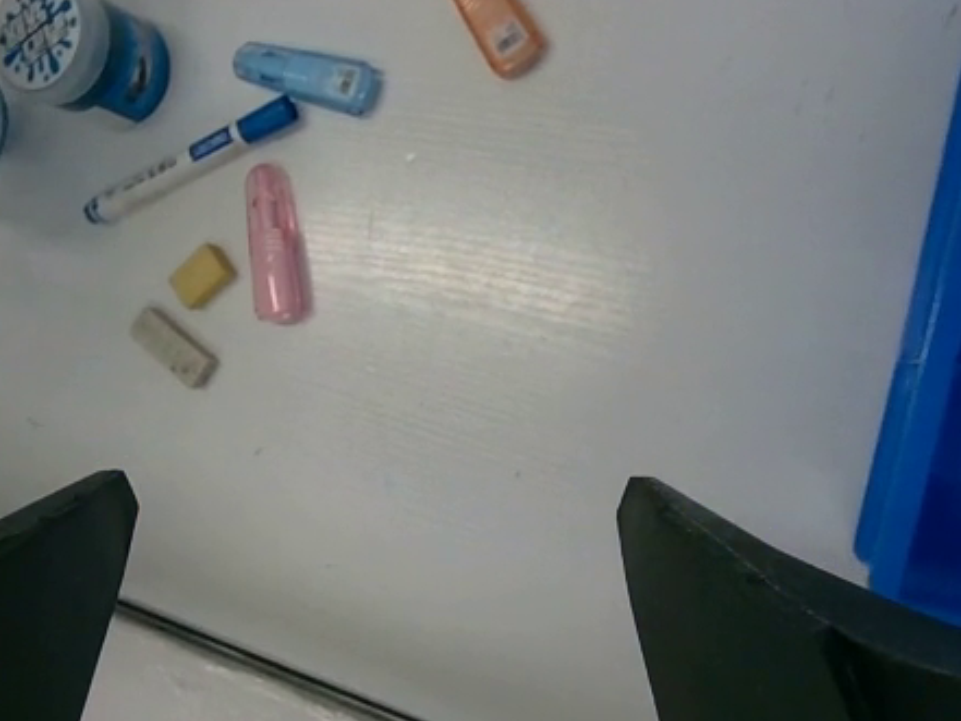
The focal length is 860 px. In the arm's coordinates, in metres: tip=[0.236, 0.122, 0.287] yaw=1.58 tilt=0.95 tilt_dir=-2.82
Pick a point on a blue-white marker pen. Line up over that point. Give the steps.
Blue-white marker pen: at (219, 149)
Spot straight below the gripper: (622, 435)
Offset right in the image ≈ -0.213 m
Offset up in the image ≈ 0.151 m
Image right, in the arm's axes = (cos(yaw), sin(yaw)) = (cos(1.58), sin(1.58)) = (-0.009, 1.000)
Image up, in the arm's axes = (-sin(yaw), cos(yaw)) = (-1.000, -0.009)
Move = offset right × image right + offset up × image up = -0.213 × (-0.009, 1.000) + 0.151 × (-1.000, -0.009) = (-0.149, -0.214) m
Target = tip + move = (0.236, 0.122) + (-0.149, -0.214) = (0.087, -0.092) m
Length of the move = √((-0.149)² + (-0.214)²) = 0.261 m
Already lined up (within 0.02 m)? 0.261 ≥ 0.02, so no
